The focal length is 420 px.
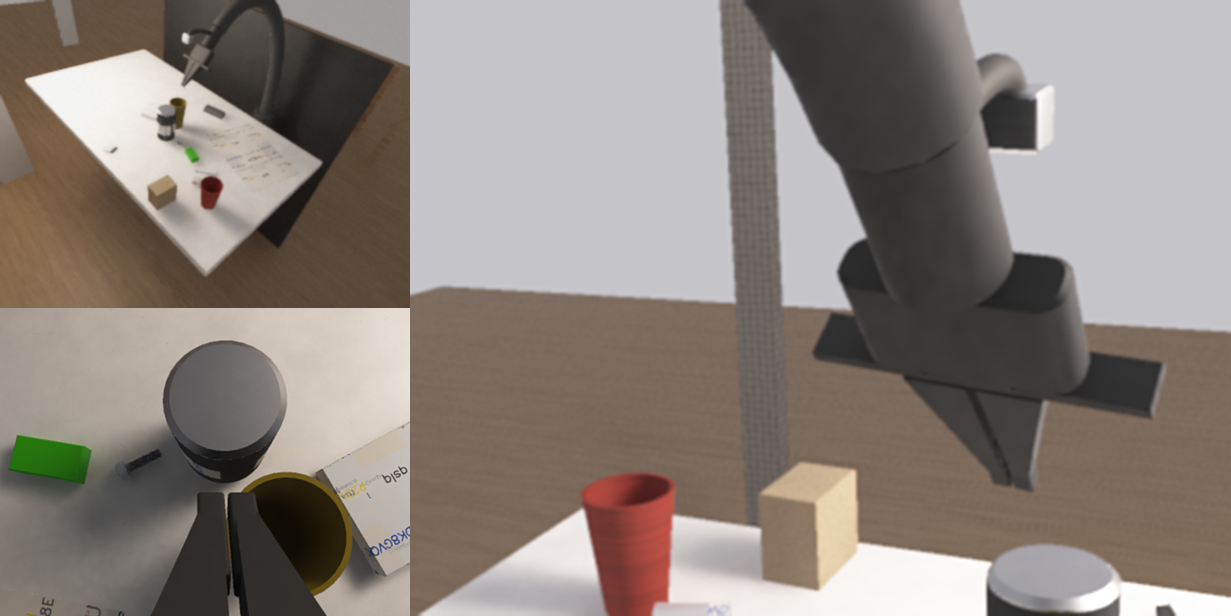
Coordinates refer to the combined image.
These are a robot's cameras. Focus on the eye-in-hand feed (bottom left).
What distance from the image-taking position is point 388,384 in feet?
1.119

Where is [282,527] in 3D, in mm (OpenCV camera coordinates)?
(59, 50, 323)

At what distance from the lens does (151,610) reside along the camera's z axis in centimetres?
32.2

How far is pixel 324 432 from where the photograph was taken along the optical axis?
33.7cm

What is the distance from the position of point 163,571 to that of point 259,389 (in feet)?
0.567

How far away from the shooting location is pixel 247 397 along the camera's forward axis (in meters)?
0.219

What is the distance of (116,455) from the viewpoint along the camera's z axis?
342mm

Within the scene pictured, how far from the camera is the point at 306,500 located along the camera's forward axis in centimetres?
25.9

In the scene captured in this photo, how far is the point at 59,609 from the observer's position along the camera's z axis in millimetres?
325

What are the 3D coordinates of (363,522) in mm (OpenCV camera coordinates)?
(113, 43, 303)

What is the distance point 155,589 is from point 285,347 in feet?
0.722

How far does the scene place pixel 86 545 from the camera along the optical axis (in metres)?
0.332

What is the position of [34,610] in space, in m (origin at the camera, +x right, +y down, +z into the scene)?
(-0.131, 0.114, 0.326)

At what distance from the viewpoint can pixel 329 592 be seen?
0.318 meters
